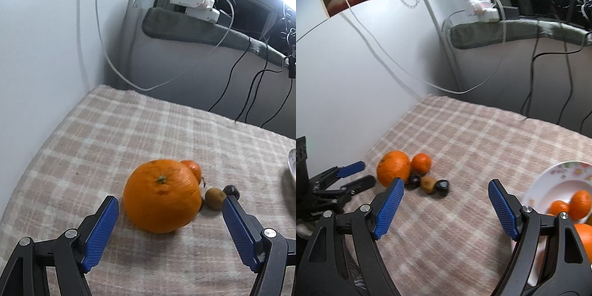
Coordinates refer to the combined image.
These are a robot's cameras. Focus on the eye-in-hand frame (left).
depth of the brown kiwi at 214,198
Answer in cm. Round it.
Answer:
20 centimeters
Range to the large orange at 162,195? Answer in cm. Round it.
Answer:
14 centimeters
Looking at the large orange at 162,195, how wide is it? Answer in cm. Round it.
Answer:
7 centimeters
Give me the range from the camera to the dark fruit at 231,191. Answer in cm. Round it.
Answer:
21 centimeters
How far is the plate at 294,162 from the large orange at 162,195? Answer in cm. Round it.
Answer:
30 centimeters
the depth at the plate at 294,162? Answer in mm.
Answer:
294 millimeters
